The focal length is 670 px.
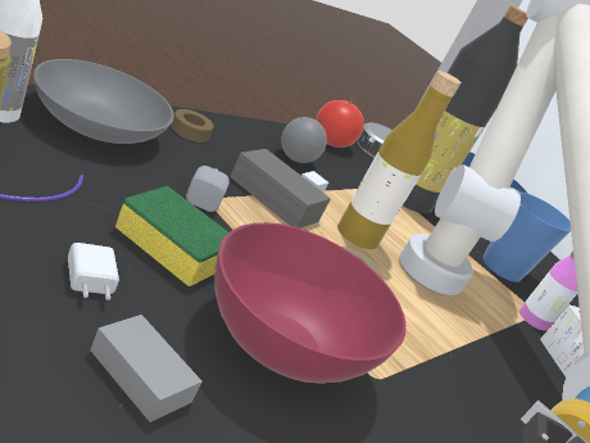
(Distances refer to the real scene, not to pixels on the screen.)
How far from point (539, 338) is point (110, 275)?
56.6 cm

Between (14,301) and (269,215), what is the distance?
0.367m

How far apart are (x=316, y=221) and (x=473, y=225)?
7.65 inches

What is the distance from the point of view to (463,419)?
66.0 cm

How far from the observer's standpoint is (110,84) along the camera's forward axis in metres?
0.893

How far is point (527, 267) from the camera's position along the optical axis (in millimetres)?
968

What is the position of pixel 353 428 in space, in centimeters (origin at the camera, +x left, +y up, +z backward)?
(-5.1, -18.0, -58.1)

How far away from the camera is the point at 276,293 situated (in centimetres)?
67.8

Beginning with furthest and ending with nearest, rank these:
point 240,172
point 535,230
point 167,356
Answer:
point 535,230
point 240,172
point 167,356

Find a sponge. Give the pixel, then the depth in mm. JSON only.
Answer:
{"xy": [172, 233], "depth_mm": 644}

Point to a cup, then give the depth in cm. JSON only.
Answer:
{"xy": [527, 239], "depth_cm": 94.0}

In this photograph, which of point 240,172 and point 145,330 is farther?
point 240,172

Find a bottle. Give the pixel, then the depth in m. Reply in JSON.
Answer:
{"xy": [21, 27], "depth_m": 0.698}

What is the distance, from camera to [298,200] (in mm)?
822

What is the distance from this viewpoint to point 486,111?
0.969m

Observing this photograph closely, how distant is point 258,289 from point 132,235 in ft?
0.446

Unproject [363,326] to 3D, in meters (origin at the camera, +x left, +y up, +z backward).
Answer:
(-0.067, -0.103, -0.657)

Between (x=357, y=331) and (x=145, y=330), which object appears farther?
(x=357, y=331)

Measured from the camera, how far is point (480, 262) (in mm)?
989

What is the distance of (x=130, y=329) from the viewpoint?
20.77 inches

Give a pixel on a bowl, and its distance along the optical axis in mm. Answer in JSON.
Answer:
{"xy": [101, 102], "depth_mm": 881}
